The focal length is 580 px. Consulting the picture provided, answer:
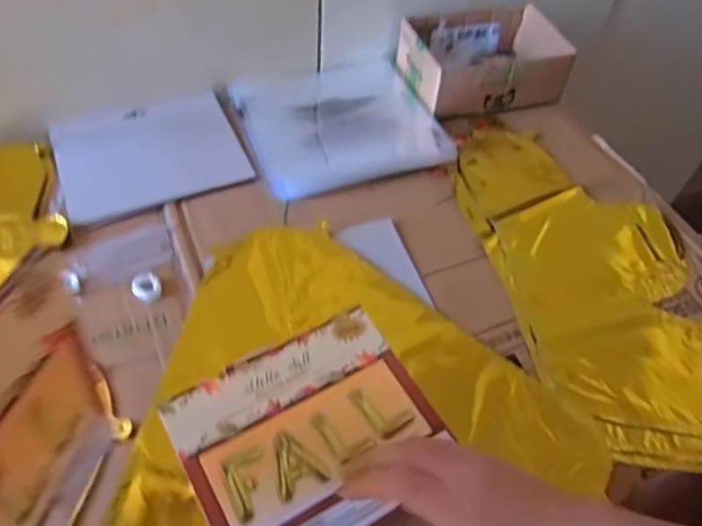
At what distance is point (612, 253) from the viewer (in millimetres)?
628

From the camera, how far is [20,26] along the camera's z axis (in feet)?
2.005

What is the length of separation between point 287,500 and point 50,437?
0.184 m

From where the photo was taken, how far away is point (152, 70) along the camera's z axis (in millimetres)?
685

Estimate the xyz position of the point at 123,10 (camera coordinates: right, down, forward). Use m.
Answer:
(-0.254, -0.281, 0.646)

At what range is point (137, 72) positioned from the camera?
2.232 feet

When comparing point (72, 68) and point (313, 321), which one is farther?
point (72, 68)

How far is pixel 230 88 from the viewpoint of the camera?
716 millimetres

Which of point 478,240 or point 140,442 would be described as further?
point 478,240

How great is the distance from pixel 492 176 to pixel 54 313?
0.521 metres

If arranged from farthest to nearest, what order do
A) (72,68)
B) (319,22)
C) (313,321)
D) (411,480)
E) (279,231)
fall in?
(319,22) > (72,68) > (279,231) > (313,321) > (411,480)

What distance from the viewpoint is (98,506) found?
425 mm

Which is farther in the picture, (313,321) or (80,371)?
(313,321)

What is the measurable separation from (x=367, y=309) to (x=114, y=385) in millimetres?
227

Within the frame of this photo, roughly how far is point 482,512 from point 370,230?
34.5 cm

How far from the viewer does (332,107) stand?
703 mm

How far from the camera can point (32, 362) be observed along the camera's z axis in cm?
28.7

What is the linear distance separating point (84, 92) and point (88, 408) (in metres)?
0.451

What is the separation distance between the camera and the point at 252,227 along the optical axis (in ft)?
1.985

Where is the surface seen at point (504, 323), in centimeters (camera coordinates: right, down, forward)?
(14.6, 5.8, 55.7)

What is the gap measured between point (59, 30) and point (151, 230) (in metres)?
0.251

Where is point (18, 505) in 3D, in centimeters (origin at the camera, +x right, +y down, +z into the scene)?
(-16.9, 12.3, 28.8)

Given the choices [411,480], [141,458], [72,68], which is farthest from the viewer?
[72,68]
